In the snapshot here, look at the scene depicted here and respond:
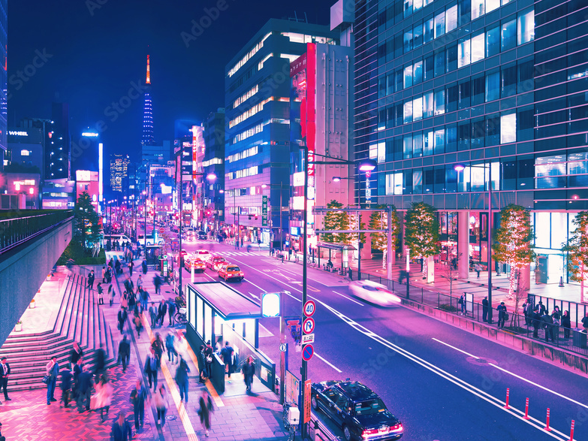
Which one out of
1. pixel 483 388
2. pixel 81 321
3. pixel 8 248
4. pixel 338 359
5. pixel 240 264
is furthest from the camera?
pixel 240 264

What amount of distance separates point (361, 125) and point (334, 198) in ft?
41.3

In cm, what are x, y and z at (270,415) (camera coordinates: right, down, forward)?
(-74, 627, 1516)

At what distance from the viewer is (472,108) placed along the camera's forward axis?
1620 inches

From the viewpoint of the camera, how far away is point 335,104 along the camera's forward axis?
67230 millimetres

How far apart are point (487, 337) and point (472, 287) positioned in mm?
14910

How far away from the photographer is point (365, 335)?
2462cm

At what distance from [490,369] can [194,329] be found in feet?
44.5

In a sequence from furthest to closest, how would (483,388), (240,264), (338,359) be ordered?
(240,264) → (338,359) → (483,388)

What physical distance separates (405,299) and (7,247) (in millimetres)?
25849

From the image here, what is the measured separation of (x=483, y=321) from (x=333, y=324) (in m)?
8.42

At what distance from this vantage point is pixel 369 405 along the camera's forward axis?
1372 cm

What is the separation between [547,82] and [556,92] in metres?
1.19

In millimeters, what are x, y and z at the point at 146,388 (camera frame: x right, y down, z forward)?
(-5385, 6133, 17350)

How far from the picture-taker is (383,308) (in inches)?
1251

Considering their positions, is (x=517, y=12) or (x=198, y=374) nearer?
(x=198, y=374)

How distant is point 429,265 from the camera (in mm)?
40855

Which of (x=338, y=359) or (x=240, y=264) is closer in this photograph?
(x=338, y=359)

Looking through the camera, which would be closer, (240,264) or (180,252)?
(180,252)

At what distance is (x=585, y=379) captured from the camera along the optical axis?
18.5m

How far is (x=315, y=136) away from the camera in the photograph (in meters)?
65.7

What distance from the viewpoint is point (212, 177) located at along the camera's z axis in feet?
138

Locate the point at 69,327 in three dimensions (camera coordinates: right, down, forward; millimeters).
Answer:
(-11185, 5315, 23675)
